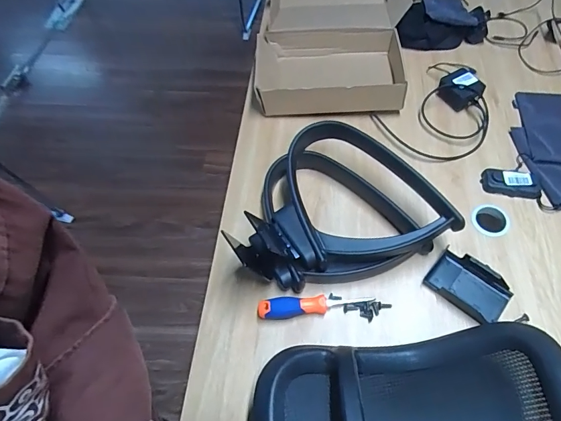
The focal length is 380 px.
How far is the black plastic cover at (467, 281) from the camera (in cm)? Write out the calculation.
Opposite edges: (435, 262), (504, 309)
Real size parallel to the image plane ≈ 13.6 cm
Size in the image = √((504 − 435)² + (309 − 262)²) = 83 px
Depth = focal length × real size / size in the image = 380 × 13.6 / 83 = 62.3 cm
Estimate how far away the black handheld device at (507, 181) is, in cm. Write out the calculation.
Opposite edges: (480, 181), (540, 187)
Real size parallel to the image plane ≈ 11.7 cm
Size in the image = √((540 − 480)² + (187 − 181)²) = 60 px
Depth = focal length × real size / size in the image = 380 × 11.7 / 60 = 74.1 cm
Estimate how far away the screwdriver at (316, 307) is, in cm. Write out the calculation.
Opposite edges: (256, 312), (375, 299)
Real size parallel to the image plane ≈ 18.8 cm
Size in the image = √((375 − 256)² + (312 − 299)²) = 120 px
Depth = focal length × real size / size in the image = 380 × 18.8 / 120 = 59.5 cm
